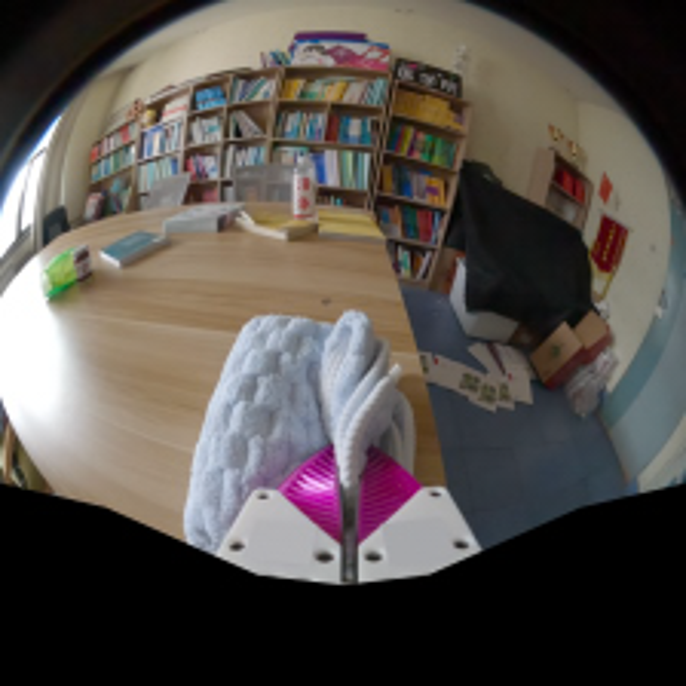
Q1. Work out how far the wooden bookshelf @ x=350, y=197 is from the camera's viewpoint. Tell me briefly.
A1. Approximately 185.6 cm.

